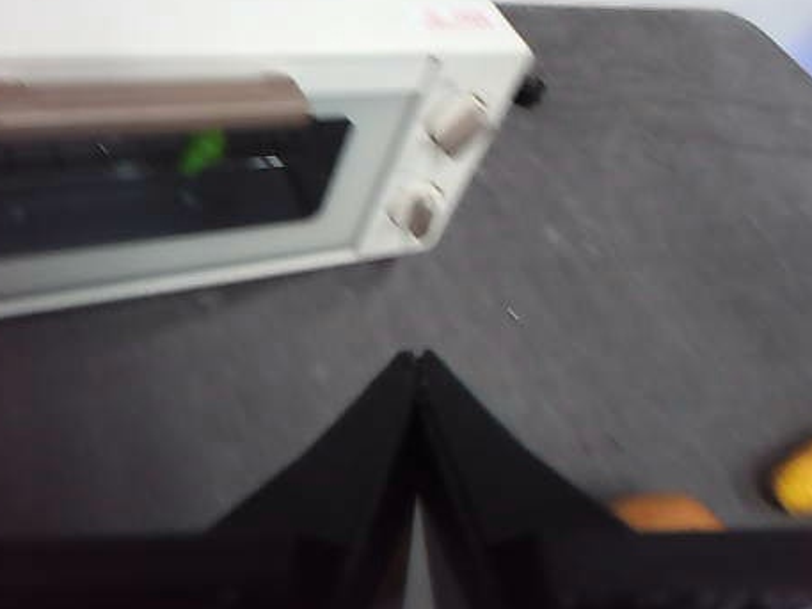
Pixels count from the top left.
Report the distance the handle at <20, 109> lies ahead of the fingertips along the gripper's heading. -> The handle at <20, 109> is 8.1 inches ahead.
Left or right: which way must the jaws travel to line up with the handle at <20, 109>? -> Looks like left.
